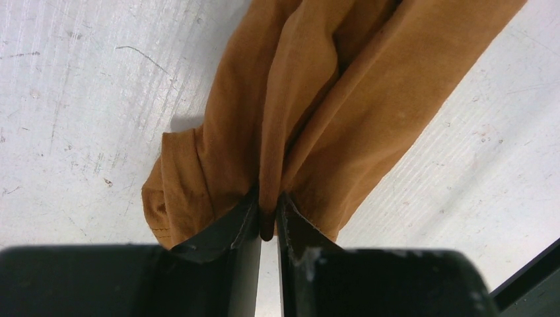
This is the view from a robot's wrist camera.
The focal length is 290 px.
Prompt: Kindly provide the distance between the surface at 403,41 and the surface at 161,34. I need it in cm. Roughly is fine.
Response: 9

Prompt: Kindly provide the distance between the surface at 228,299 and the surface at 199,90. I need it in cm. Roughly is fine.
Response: 9

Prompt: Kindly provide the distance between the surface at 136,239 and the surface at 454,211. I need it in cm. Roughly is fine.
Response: 19

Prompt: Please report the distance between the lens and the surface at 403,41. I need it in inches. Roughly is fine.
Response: 4

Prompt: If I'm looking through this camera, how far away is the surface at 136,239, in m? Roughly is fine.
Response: 0.16

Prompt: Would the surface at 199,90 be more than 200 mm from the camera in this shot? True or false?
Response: False

